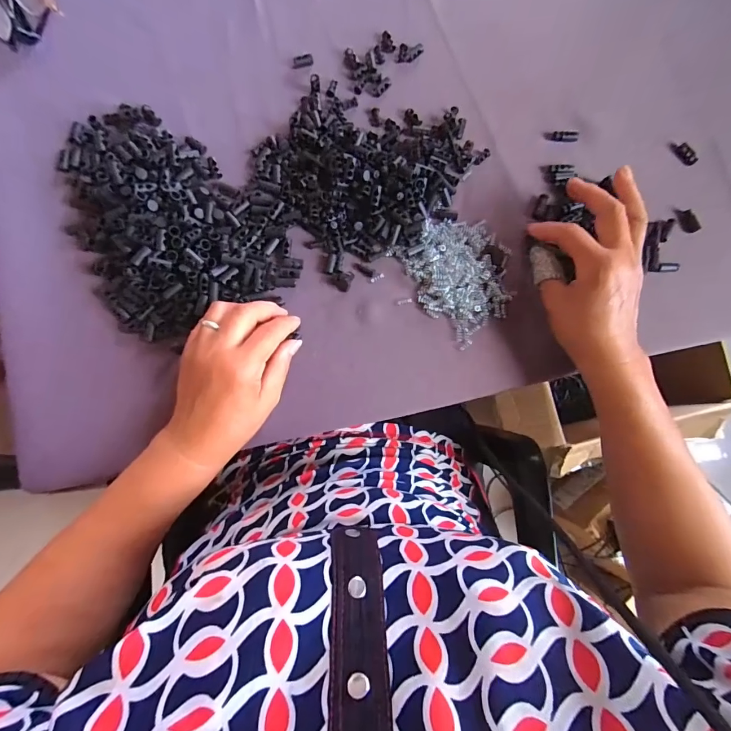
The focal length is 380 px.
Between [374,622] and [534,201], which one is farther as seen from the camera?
[534,201]

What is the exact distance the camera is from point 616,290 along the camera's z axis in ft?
0.988

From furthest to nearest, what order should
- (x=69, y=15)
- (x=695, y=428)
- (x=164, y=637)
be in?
(x=695, y=428) → (x=69, y=15) → (x=164, y=637)

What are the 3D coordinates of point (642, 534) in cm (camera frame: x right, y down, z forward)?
(23.1, 14.1, 31.9)

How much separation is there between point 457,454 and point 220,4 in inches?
20.79

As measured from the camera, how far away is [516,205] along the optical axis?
1.255 feet

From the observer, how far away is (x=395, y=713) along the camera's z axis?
0.569 ft

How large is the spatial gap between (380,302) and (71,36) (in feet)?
1.261

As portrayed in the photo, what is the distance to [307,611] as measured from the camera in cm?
20.4

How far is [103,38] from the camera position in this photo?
0.363 metres

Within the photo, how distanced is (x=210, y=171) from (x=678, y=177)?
0.486 meters

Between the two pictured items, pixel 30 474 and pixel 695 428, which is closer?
pixel 30 474

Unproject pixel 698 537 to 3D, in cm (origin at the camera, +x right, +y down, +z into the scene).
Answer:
(25.5, 13.2, 29.3)

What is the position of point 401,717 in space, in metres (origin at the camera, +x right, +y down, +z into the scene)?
(0.016, 0.158, 0.171)

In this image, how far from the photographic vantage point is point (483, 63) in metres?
0.396

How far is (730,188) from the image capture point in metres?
0.402

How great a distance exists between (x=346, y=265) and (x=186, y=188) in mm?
156

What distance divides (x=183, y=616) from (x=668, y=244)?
58.8cm

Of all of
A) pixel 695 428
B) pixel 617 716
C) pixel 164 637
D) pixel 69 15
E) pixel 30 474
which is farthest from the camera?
pixel 695 428

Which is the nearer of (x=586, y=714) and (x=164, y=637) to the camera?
(x=586, y=714)

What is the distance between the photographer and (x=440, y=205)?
37.0cm

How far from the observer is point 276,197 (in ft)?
1.163

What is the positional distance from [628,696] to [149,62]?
580mm
